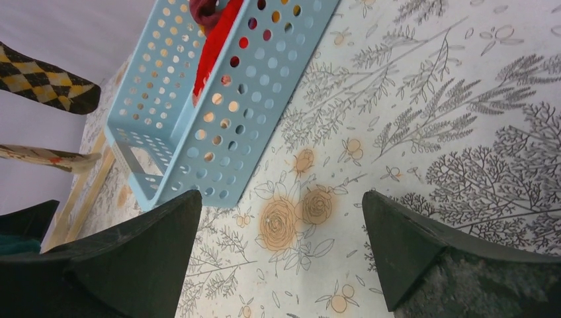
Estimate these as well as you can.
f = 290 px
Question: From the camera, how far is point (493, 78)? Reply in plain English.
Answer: Depth: 157 millimeters.

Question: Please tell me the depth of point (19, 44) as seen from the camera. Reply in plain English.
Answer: Approximately 653 millimeters.

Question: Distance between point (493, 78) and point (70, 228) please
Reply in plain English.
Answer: Close to 809 millimeters.

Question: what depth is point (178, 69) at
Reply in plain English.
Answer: Depth: 374 millimeters.

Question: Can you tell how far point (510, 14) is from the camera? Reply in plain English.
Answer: About 159 millimeters from the camera.

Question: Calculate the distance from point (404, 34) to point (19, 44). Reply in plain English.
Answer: Roughly 847 millimeters.

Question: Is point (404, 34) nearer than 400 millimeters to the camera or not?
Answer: yes

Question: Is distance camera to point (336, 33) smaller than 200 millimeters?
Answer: no

